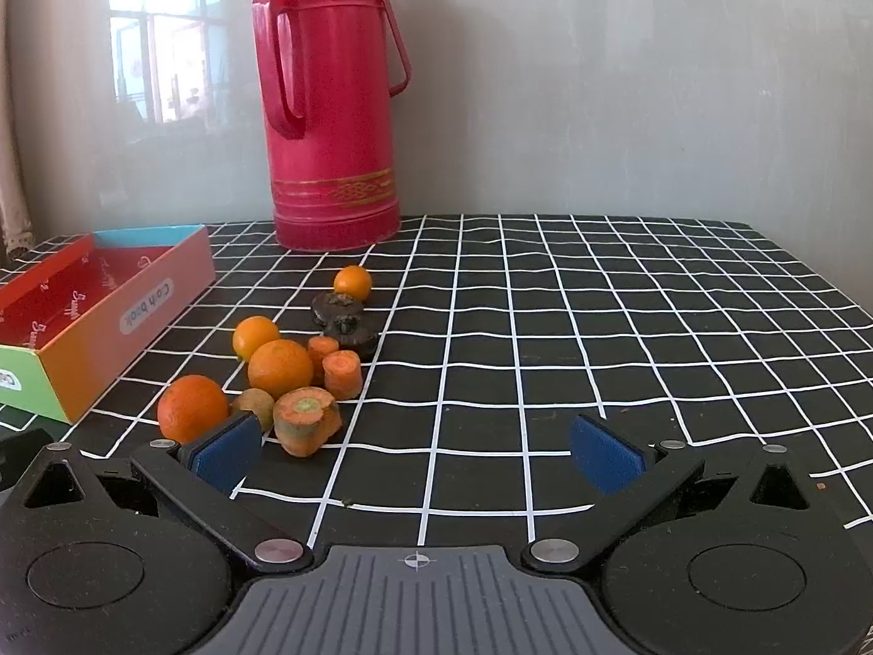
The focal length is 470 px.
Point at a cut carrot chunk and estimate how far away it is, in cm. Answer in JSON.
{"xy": [342, 368], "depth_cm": 27.3}
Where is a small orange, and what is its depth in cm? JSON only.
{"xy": [255, 331], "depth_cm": 30.3}
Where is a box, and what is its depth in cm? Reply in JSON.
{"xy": [45, 357], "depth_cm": 22.4}
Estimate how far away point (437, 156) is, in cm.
60.1
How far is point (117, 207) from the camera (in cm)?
68.9
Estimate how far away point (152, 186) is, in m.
0.666
